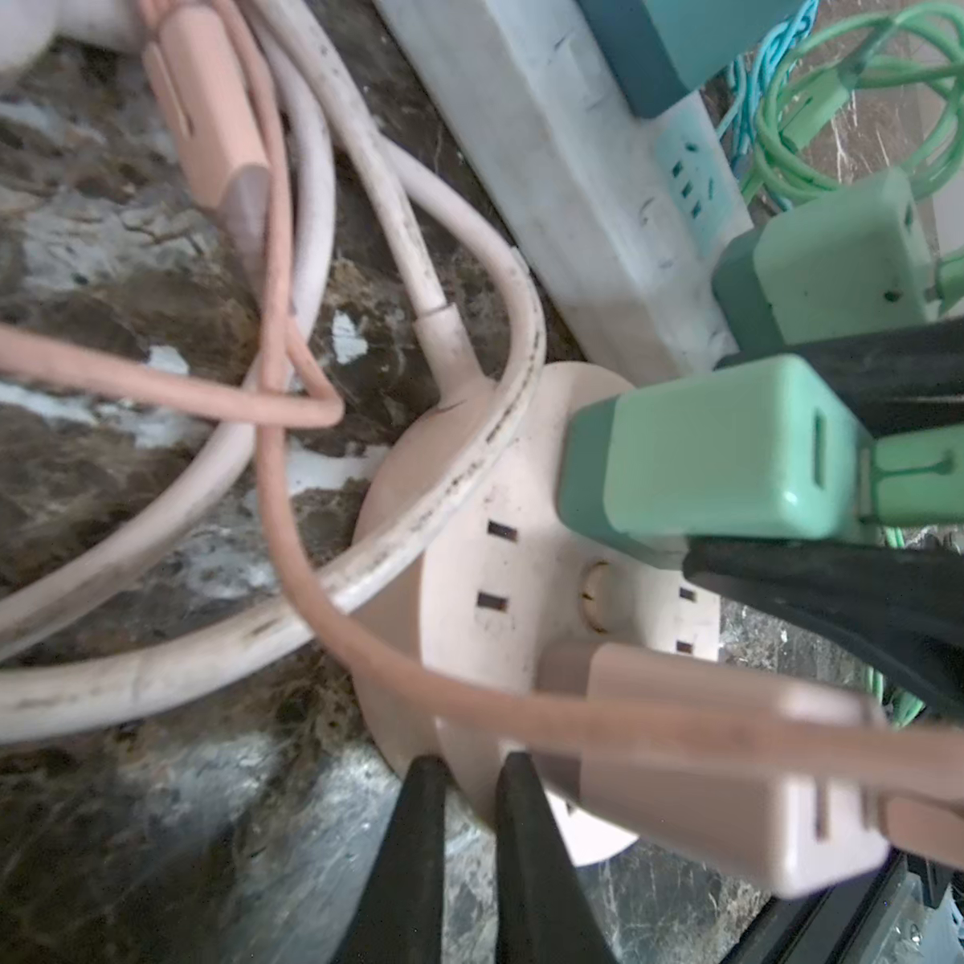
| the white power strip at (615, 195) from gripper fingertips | 5.1 inches. |
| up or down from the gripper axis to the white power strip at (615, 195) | Up. |
